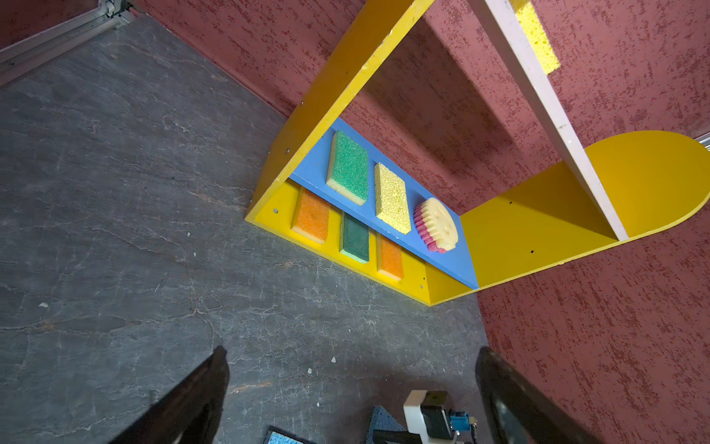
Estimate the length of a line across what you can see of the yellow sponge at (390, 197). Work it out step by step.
Actual span: about 12.3 cm
Opposite edges: (386, 167), (395, 229)
Span in pixels = sqrt((395 - 386)^2 + (229 - 167)^2) = 63 px
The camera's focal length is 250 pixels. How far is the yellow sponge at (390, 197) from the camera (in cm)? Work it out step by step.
Depth = focal length * actual span / span in pixels = 250 * 12.3 / 63 = 48.8 cm
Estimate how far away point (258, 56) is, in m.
0.547
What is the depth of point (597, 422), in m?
0.600
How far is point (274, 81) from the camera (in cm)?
58.4
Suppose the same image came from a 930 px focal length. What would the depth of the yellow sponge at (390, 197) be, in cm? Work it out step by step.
Depth = focal length * actual span / span in pixels = 930 * 12.3 / 63 = 181.6 cm
